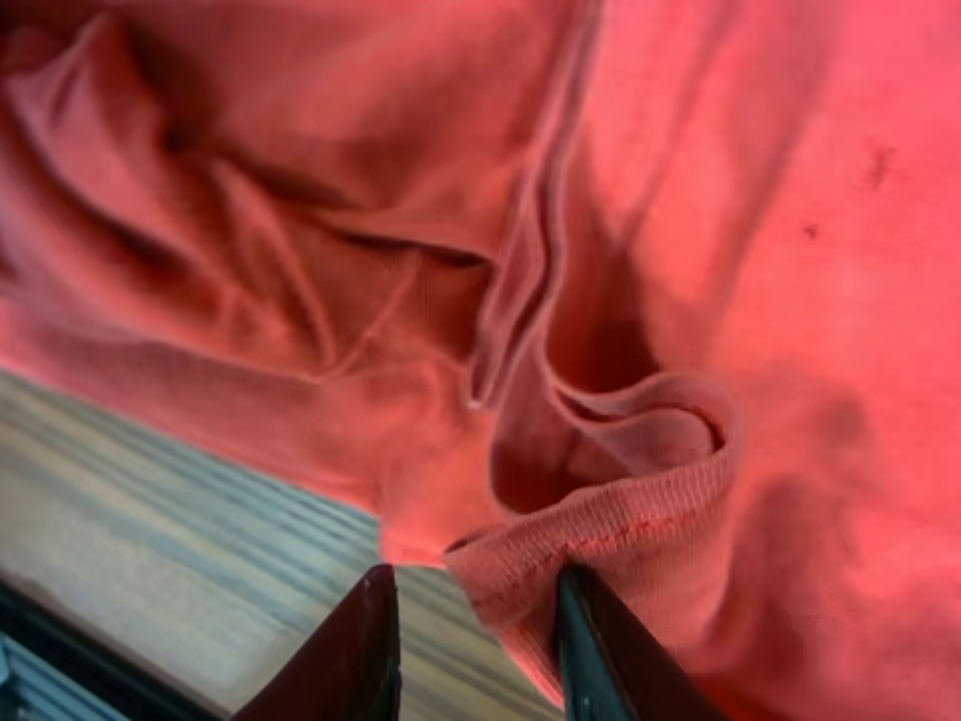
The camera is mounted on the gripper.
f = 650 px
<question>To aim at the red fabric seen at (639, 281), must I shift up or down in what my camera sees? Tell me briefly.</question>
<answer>Up.</answer>
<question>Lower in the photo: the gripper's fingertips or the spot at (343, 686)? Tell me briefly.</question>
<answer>In the photo, the spot at (343, 686) appears lower than the gripper's fingertips.</answer>
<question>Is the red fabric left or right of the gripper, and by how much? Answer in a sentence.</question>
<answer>It's 2.4 centimeters to the right.</answer>
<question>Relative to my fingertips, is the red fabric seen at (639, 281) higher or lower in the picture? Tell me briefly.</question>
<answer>The red fabric seen at (639, 281) is higher in the picture.</answer>
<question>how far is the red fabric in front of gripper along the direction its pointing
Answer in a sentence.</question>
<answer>That'd be 2.9 centimeters.</answer>
